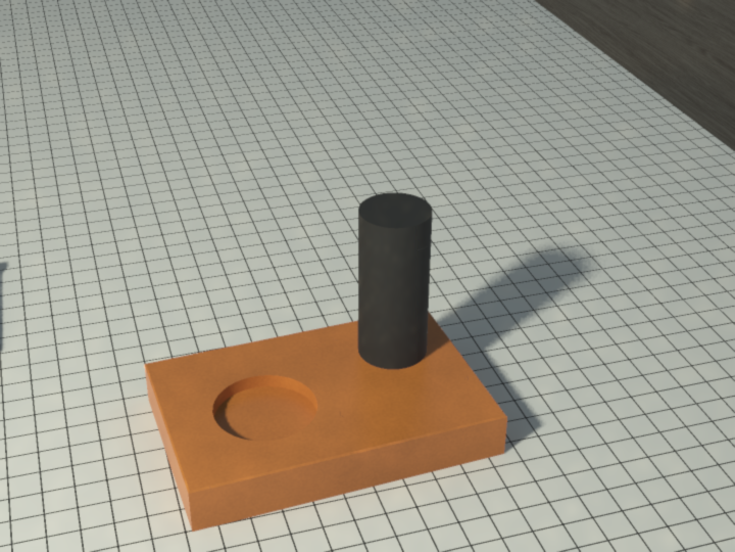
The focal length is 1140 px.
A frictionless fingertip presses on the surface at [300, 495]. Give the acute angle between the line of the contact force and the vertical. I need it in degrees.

90 deg

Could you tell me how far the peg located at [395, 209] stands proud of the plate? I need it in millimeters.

50 millimeters

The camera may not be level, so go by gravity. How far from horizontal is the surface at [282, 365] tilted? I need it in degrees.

0 deg

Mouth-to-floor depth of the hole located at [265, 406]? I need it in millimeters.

4 millimeters

